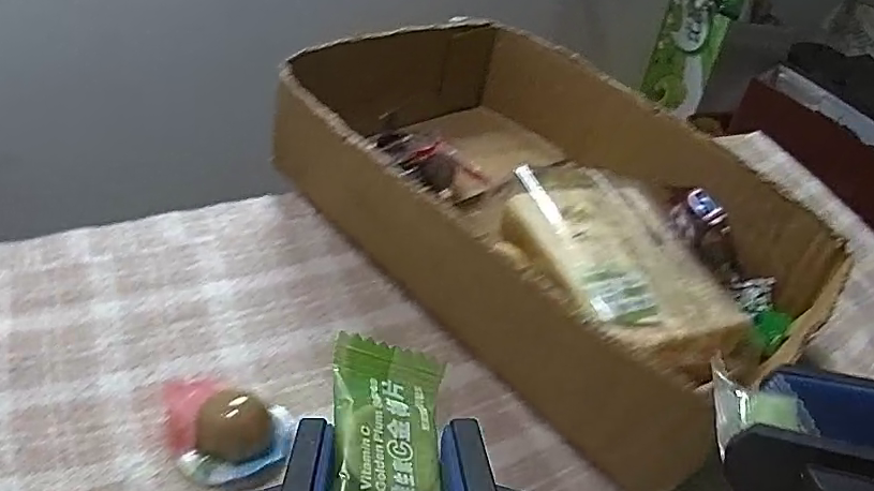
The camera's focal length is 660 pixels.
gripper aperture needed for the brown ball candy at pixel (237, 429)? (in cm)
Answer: 2.5 centimeters
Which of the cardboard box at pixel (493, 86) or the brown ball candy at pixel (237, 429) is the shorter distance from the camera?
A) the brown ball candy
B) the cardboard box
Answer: A)
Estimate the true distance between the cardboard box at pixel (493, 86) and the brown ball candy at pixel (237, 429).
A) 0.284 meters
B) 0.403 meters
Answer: A)
